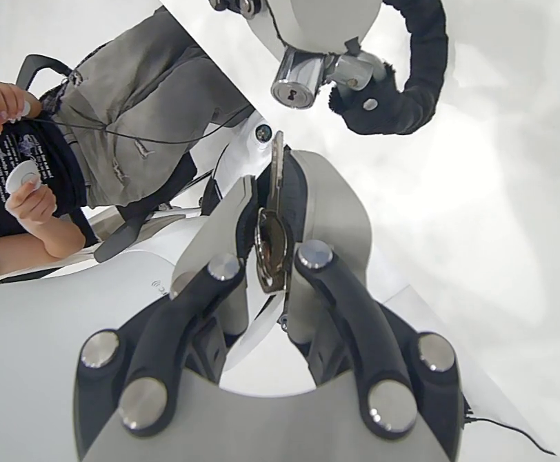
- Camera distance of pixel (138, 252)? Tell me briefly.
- Pixel (138, 252) has a depth from the camera of 17.6in.
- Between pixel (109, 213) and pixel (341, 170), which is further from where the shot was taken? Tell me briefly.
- Of pixel (341, 170) and pixel (109, 213), the one farther from the camera is pixel (109, 213).
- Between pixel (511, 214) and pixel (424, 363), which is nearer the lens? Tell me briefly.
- Looking at pixel (424, 363) and pixel (511, 214), the camera sits closer to pixel (424, 363).
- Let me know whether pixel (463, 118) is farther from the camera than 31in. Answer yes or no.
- no
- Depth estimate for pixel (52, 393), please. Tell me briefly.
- The camera sees pixel (52, 393) at a depth of 10.4in.
